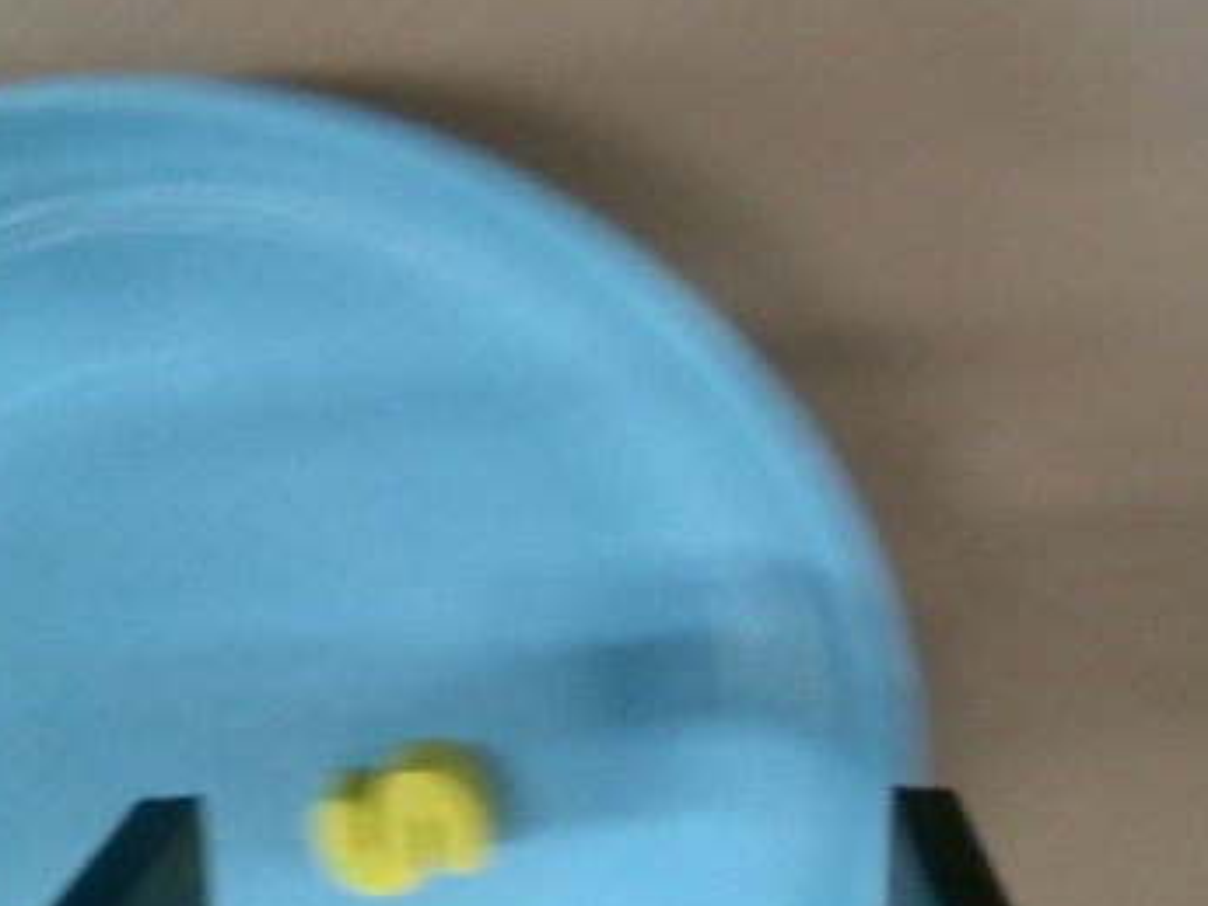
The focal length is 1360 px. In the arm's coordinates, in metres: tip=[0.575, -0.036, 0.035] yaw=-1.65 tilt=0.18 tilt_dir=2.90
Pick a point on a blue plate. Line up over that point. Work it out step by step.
Blue plate: pixel (61, 449)
Spot straight below the gripper: (573, 689)
Gap right in the picture ≈ -0.070 m
Gap up in the picture ≈ 0.039 m
Picture right, in the arm's axes = (cos(yaw), sin(yaw)) = (cos(-1.65), sin(-1.65)) = (-0.079, -0.997)
Picture up, in the arm's axes = (-sin(yaw), cos(yaw)) = (0.997, -0.079)
Move = gap right × picture right + gap up × picture up = -0.070 × (-0.079, -0.997) + 0.039 × (0.997, -0.079) = (0.044, 0.067) m
New position = tip + move = (0.575, -0.036) + (0.044, 0.067) = (0.619, 0.031) m
Length of the move = √(0.044² + 0.067²) = 0.080 m
Lined up to begin with (within 0.02 m)? 0.080 ≥ 0.02, so no
